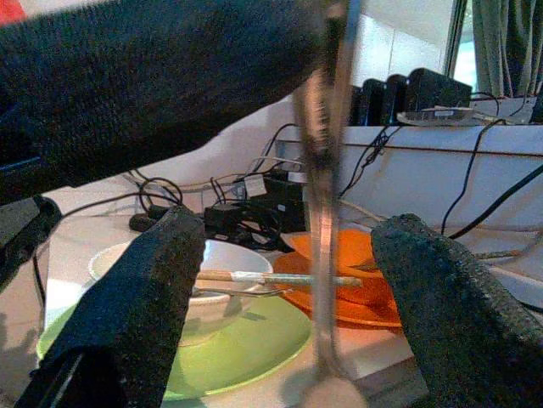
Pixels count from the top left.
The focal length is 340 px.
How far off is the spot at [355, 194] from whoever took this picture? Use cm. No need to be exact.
69 cm.

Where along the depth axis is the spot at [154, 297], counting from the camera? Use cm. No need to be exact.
7 cm.

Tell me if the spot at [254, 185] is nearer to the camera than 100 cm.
Yep.

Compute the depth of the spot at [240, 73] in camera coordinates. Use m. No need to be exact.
0.06 m.

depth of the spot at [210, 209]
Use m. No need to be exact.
0.57 m.

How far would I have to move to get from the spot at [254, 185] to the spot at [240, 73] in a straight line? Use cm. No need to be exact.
68 cm.

